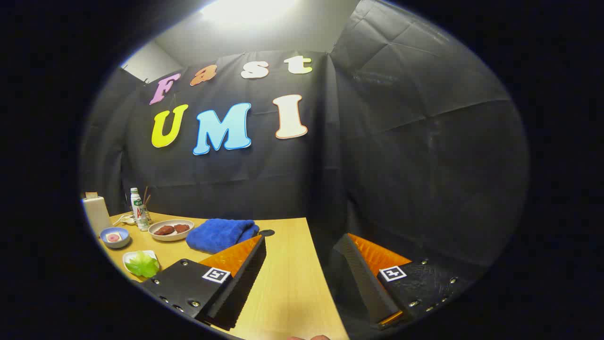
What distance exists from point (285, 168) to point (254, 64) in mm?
892

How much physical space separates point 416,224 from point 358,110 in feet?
2.164

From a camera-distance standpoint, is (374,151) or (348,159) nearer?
(374,151)

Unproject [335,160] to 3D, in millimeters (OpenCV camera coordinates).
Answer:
(156, -98, 824)

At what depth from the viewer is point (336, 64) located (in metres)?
0.811

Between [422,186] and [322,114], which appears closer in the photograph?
[422,186]

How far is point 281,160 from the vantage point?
0.758 m

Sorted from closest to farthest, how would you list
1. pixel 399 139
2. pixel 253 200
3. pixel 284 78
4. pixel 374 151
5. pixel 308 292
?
pixel 308 292
pixel 399 139
pixel 374 151
pixel 253 200
pixel 284 78

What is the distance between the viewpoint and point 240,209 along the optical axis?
70.5cm

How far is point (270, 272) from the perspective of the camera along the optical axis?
255 millimetres

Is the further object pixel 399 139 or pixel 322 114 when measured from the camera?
pixel 322 114

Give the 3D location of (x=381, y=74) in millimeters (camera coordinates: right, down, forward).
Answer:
(345, -540, 505)

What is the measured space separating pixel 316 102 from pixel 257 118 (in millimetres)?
357

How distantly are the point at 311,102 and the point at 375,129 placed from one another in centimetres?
43.0

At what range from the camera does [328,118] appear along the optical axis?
0.818 m

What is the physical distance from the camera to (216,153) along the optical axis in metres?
0.693

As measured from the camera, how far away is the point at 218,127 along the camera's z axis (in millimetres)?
697

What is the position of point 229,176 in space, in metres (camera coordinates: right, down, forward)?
(-0.387, 0.002, 0.702)

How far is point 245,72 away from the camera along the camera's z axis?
739 mm

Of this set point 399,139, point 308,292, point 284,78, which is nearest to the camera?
point 308,292

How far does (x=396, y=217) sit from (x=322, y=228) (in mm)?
414

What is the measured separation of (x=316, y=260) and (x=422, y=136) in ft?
1.772

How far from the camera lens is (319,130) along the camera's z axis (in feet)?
2.681
